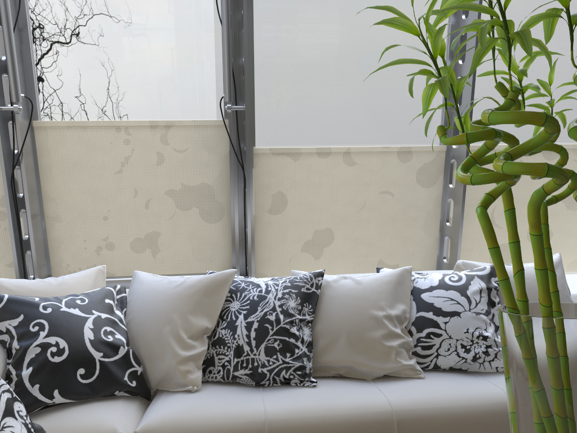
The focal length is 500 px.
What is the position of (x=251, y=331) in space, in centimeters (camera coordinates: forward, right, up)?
(209, -16, -48)

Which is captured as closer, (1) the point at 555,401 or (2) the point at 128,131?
(1) the point at 555,401

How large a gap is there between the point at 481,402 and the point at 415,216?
2.11 metres

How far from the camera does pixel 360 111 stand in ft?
12.0

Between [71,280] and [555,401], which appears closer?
[555,401]

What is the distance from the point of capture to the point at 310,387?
6.54 feet

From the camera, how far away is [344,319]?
217cm

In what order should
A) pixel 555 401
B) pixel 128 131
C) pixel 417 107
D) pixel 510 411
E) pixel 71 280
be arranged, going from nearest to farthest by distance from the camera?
pixel 555 401 → pixel 510 411 → pixel 71 280 → pixel 128 131 → pixel 417 107

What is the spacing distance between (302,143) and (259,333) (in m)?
1.88

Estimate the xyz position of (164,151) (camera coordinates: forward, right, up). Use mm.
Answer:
(3478, -861, 453)

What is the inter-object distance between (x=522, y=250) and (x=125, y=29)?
3.39 m

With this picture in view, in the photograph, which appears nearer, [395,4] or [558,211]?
[395,4]

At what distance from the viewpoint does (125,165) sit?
347 cm

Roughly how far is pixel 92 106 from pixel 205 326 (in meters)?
2.04

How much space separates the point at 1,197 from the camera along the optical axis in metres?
3.42

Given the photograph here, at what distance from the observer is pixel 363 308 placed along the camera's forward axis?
7.17ft

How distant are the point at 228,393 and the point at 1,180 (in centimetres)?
243

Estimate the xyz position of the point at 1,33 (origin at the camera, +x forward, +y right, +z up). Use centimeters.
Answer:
(318, -182, 116)

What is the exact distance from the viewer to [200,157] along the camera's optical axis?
352cm

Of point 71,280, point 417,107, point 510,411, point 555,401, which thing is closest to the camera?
point 555,401

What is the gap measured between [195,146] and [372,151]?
128 centimetres

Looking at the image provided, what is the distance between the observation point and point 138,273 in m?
2.46

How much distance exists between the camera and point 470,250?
3946mm
